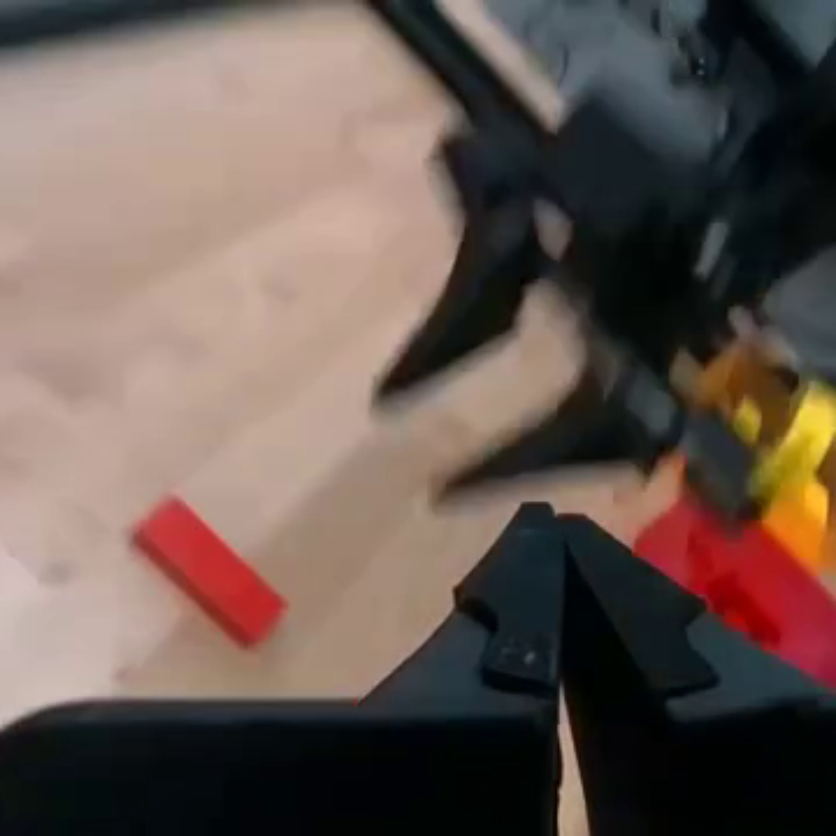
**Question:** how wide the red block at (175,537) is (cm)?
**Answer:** Approximately 2.7 centimeters.

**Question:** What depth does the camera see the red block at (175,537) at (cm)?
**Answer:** Approximately 35.2 centimeters.

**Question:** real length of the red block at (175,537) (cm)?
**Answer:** Approximately 7.8 centimeters.

